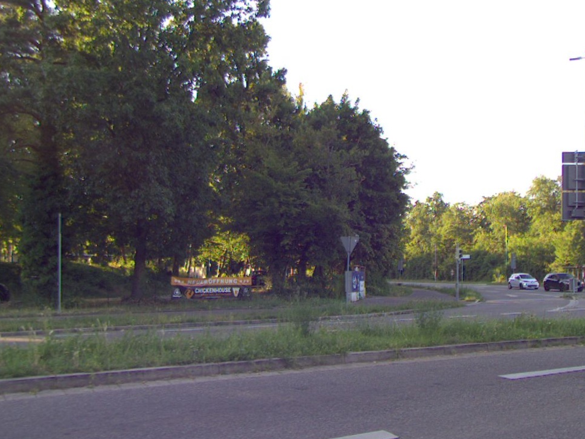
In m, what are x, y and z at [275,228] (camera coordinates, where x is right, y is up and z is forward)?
(-0.83, -0.44, 29.62)

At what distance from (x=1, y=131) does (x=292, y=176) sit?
1395cm

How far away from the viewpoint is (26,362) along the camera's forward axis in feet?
23.1

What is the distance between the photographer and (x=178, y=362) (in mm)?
7578

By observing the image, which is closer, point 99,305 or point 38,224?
point 99,305

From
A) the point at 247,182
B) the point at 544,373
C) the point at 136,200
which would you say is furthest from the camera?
the point at 247,182

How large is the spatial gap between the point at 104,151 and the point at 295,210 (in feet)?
35.5

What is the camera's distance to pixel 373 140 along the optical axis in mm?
44820

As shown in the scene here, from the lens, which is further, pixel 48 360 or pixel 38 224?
pixel 38 224

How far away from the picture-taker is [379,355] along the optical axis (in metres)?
9.02

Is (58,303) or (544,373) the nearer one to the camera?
(544,373)

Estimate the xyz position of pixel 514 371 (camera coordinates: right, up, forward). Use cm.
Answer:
(299, -196, 783)

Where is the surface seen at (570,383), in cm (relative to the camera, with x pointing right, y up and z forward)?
(342, -193, 710)

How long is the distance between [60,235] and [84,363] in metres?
17.5

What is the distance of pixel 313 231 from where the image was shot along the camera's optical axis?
2947 centimetres

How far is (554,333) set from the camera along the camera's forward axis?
11187 mm

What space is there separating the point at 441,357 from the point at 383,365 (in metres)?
1.21

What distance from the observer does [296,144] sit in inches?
1282

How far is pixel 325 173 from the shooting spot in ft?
104

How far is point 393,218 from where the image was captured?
49201mm

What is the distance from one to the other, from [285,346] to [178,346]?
5.01 feet

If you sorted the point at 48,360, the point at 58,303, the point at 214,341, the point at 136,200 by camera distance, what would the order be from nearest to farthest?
the point at 48,360, the point at 214,341, the point at 136,200, the point at 58,303

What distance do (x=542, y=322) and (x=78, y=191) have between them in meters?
16.9
